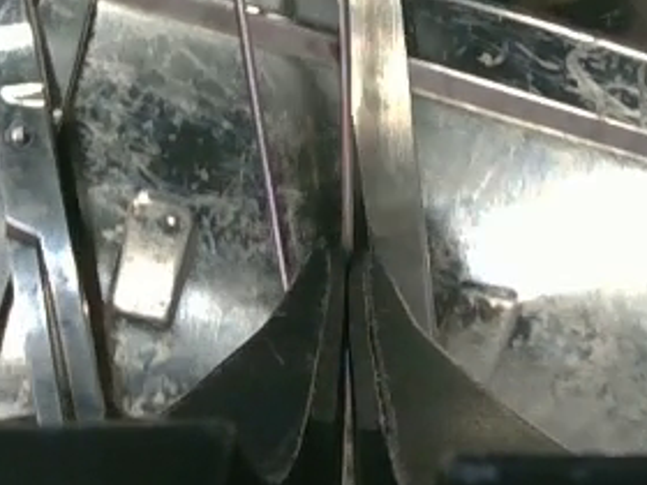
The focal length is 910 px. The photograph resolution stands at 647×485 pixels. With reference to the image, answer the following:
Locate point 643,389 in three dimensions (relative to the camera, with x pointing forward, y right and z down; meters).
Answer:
(0.170, 0.060, 0.027)

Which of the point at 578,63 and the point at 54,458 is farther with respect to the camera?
the point at 578,63

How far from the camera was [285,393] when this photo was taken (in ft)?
0.294

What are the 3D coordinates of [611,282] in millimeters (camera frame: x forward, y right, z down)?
(163, 52, 7)

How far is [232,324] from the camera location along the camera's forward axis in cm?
16.8

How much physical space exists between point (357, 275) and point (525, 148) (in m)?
0.043

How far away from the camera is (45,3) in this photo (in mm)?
148

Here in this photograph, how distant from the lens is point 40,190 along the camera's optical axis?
0.158m

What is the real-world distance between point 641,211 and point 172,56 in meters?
0.086

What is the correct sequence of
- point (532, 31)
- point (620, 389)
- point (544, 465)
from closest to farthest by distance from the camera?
1. point (544, 465)
2. point (532, 31)
3. point (620, 389)

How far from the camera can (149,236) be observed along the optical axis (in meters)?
0.163

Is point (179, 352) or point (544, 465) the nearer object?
point (544, 465)

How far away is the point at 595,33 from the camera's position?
5.82 inches

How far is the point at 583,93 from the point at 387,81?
34mm

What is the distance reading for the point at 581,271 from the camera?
163 millimetres

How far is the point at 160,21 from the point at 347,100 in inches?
1.33

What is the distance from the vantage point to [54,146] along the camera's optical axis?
155mm

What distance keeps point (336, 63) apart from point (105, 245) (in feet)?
0.173

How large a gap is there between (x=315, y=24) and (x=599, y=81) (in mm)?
49

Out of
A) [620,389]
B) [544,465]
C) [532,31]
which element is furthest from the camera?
[620,389]

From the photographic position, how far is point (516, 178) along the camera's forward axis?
0.515 feet

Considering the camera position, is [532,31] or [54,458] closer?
[54,458]

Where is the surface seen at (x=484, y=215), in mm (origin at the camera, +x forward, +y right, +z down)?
(159, 28, -5)
